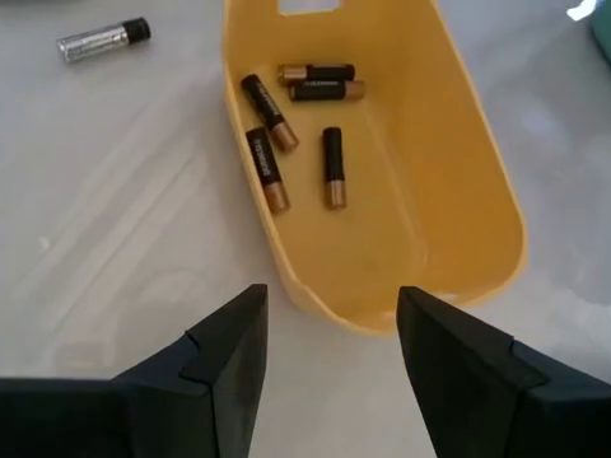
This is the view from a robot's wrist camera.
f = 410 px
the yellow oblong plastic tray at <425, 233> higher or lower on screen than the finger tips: higher
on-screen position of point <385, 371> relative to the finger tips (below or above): below
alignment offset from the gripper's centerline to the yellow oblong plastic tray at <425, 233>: right: 6.7cm; down: 2.1cm
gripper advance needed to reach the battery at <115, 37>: 12.1cm
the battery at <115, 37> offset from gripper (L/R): left: 9.2cm
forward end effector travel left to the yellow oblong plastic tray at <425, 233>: 11.4cm
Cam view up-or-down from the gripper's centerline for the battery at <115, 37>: up
